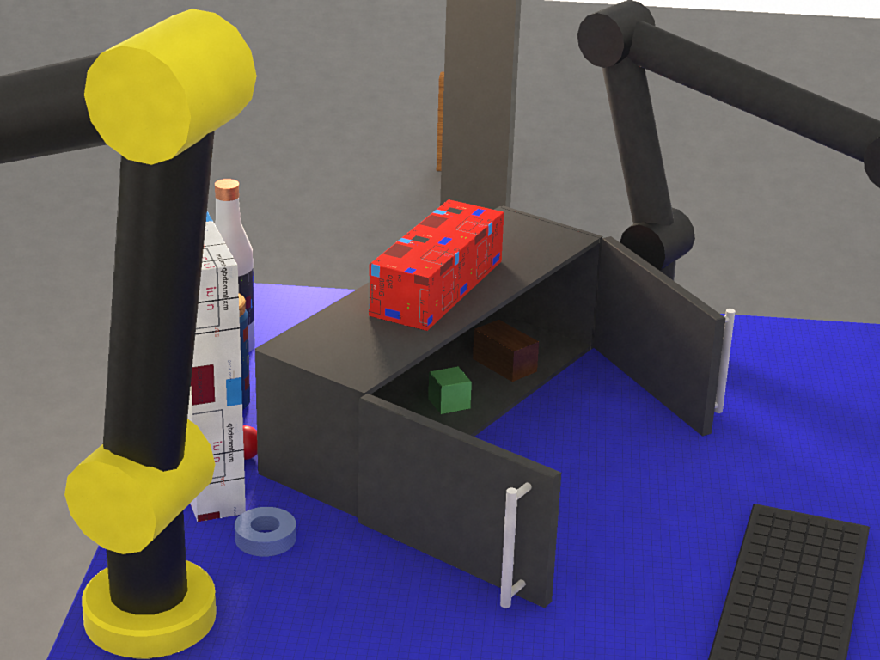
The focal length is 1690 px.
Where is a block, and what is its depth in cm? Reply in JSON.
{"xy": [505, 350], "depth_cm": 213.8}
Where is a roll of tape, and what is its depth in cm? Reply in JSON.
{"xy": [265, 540], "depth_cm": 180.8}
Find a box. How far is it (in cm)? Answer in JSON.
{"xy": [435, 265], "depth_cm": 192.7}
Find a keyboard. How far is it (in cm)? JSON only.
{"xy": [791, 589], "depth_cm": 176.2}
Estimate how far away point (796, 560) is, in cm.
180.7
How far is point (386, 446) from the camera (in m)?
1.797
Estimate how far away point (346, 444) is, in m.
1.849
